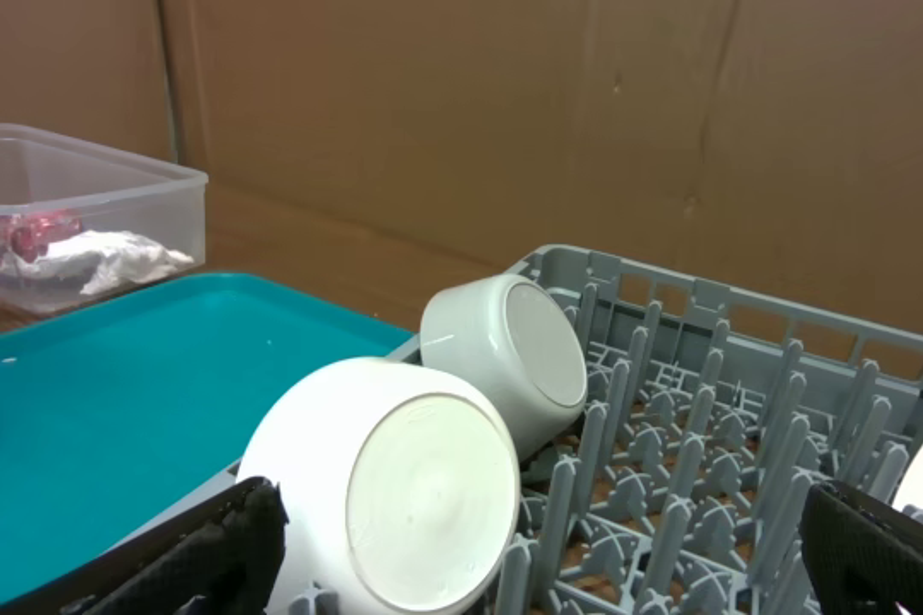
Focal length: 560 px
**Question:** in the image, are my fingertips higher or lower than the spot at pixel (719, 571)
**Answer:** higher

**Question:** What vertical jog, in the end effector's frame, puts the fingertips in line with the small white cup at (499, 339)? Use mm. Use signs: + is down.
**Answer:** 69

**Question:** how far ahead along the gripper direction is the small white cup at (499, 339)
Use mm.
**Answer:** 191

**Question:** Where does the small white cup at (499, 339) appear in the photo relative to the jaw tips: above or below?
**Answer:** above

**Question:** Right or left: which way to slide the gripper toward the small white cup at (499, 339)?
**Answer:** left

